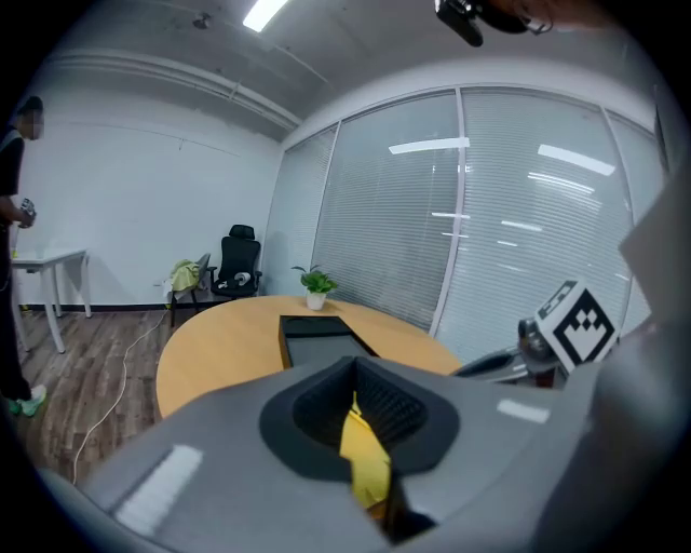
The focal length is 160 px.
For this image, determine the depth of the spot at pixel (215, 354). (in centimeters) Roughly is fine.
32

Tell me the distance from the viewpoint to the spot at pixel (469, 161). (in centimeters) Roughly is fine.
67

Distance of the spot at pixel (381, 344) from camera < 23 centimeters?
No

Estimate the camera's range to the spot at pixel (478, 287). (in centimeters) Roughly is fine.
68

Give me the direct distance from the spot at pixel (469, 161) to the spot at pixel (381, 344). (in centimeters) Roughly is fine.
106

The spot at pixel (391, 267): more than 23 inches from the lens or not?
Yes

